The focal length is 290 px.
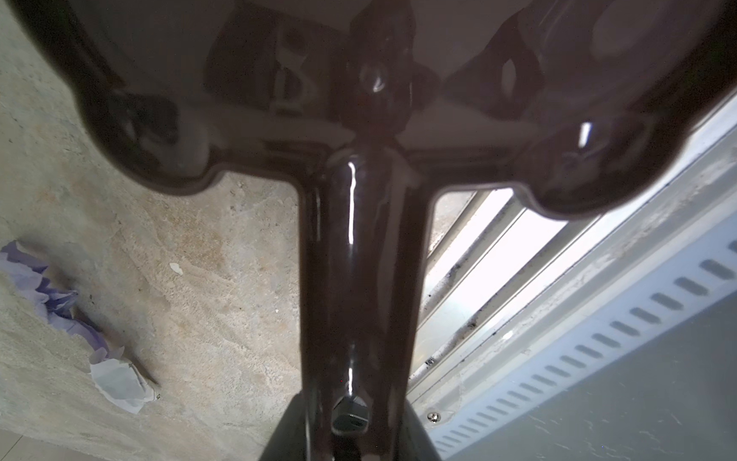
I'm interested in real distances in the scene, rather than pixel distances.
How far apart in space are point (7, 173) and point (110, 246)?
5.7 cm

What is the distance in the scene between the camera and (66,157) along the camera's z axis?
0.432 feet

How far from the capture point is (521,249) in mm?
147

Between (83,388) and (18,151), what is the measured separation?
249 millimetres

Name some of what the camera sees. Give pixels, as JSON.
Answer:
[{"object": "dustpan handle", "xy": [356, 283]}]

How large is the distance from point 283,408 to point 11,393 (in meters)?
0.323

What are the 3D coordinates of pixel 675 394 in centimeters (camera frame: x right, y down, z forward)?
(19.2, 9.7, 19.2)

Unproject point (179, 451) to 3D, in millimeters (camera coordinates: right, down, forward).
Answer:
(-235, 255, 319)

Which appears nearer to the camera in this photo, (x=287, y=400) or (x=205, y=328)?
(x=205, y=328)

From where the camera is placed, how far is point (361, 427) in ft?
0.225

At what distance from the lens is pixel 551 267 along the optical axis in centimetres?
15.2

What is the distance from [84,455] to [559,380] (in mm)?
641

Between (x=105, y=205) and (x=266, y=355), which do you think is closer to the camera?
(x=105, y=205)

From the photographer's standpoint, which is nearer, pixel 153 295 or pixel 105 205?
pixel 105 205

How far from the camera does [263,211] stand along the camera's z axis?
0.143 meters

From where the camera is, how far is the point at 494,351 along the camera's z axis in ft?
0.604

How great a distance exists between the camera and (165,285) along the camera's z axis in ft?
0.569

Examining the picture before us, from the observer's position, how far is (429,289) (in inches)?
6.51
